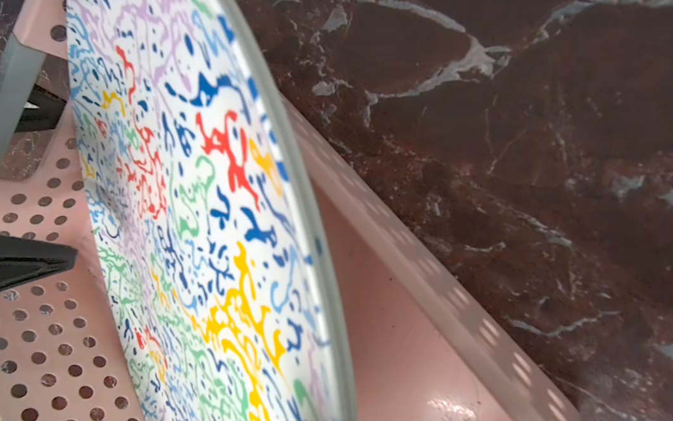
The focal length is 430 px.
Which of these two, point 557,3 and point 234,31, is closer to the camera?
point 234,31

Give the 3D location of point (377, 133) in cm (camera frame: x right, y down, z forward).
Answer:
(1.9, -3.4, 20.9)

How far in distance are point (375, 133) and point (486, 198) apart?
0.06m

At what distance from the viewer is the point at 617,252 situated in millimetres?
167

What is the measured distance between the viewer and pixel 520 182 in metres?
0.18

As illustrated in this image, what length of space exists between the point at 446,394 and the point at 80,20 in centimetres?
21.0

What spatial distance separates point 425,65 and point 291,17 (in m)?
0.08

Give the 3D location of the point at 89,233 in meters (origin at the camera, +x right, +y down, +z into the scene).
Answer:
(-0.174, 0.015, 0.287)

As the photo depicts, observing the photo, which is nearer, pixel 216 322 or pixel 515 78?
pixel 216 322

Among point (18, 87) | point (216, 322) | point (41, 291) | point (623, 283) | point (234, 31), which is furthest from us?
point (41, 291)

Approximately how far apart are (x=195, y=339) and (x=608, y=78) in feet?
0.58

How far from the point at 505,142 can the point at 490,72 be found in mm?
29

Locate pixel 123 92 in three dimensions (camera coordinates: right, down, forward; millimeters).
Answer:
(-77, -39, 149)

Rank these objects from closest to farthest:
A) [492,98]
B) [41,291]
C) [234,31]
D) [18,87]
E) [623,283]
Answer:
[234,31]
[623,283]
[492,98]
[18,87]
[41,291]

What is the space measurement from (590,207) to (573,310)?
0.04m

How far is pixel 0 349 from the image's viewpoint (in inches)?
9.25

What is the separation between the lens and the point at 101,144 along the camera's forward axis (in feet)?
0.62

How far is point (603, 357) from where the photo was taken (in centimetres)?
16.8

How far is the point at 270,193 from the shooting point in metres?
0.08

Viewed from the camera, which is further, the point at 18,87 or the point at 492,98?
the point at 18,87

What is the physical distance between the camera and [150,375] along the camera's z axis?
0.707ft

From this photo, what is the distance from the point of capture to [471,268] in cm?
18.9

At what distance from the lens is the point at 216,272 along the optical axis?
0.382 feet
